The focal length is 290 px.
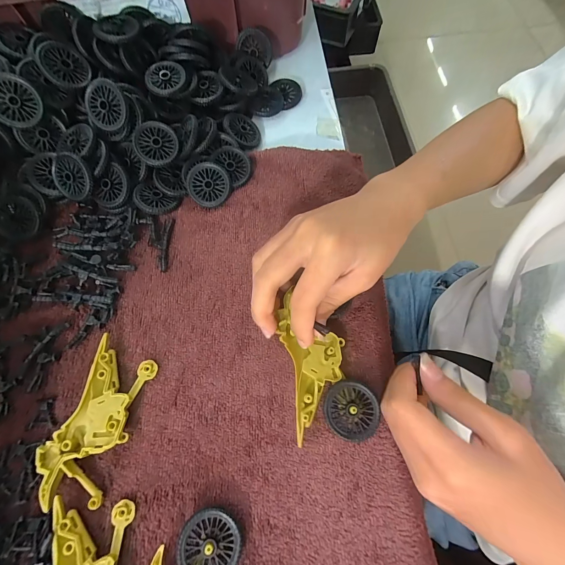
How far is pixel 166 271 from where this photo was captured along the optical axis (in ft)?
0.806

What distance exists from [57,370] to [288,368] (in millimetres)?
177

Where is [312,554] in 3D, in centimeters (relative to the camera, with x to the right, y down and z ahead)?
(1.9, 17.1, 18.0)

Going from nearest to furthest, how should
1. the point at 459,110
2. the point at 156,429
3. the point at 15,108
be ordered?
the point at 156,429 → the point at 15,108 → the point at 459,110

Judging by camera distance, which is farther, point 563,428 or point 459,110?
point 459,110

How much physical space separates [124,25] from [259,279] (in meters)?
0.269

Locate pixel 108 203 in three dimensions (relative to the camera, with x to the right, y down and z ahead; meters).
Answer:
(-0.152, -0.069, 0.251)

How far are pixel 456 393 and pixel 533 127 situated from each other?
0.239 meters

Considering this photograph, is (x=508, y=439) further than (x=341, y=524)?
No

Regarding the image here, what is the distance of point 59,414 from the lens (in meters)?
0.209

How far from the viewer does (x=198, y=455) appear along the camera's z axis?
200 mm

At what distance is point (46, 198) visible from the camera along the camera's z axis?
0.827 ft

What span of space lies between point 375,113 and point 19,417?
40.98 inches

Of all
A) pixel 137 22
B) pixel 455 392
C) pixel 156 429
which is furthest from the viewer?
pixel 137 22

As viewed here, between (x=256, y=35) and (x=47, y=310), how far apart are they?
1.059 feet

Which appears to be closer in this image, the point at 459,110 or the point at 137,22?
the point at 137,22

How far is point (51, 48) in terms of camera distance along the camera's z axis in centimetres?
23.9

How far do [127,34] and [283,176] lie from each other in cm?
18.4

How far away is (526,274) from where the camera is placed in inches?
9.26

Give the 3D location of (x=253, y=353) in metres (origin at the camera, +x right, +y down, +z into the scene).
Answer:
(-0.023, 0.055, 0.222)

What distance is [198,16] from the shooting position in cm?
27.9

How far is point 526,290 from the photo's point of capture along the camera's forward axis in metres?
0.232

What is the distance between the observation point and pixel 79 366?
0.727ft
